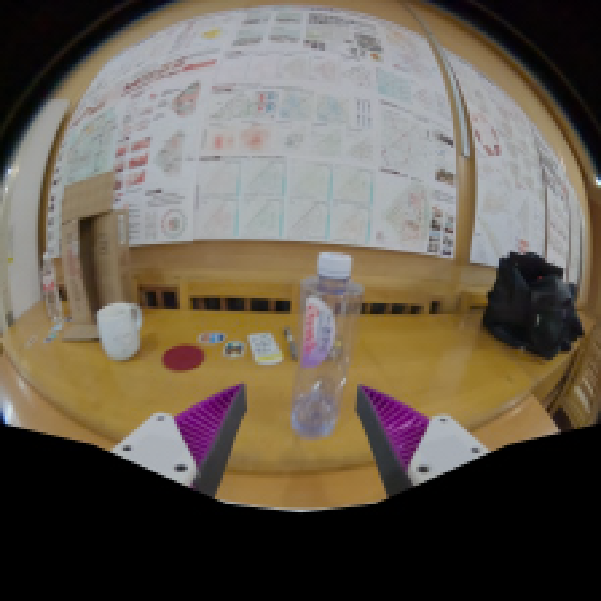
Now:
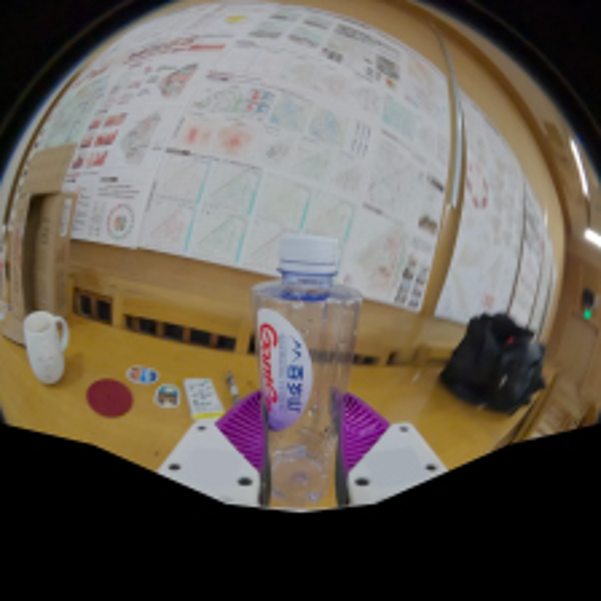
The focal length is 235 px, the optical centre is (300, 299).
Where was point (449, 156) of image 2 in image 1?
[451, 112]
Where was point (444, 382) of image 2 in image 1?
[485, 326]
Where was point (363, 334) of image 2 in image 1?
[403, 286]
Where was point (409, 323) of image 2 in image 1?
[446, 271]
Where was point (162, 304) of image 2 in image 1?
[223, 282]
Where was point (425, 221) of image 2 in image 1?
[441, 174]
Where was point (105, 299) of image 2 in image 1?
[170, 289]
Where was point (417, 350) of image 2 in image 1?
[459, 297]
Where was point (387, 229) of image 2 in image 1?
[407, 187]
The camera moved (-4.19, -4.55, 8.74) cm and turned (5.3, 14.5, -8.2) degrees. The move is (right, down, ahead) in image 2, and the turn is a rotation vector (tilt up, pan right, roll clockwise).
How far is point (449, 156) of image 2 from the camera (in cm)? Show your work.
In image 1: (451, 112)
Lens distortion: too large to triangulate
Estimated depth ≈ 60.7 cm
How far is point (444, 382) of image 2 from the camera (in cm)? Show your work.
In image 1: (485, 326)
Lens distortion: too large to triangulate
Estimated depth ≈ 64.4 cm
